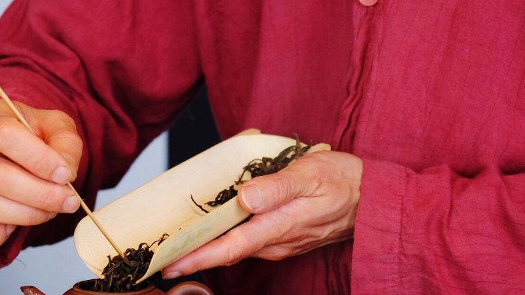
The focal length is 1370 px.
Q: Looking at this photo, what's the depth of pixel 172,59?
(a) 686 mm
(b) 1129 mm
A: b
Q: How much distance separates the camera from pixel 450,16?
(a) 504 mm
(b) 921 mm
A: b
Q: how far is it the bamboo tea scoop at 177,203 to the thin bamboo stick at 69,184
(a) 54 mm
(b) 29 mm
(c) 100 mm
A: c
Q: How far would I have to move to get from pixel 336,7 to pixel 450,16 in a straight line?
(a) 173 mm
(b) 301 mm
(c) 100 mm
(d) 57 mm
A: c
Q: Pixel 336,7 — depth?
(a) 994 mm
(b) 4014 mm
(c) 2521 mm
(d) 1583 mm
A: a
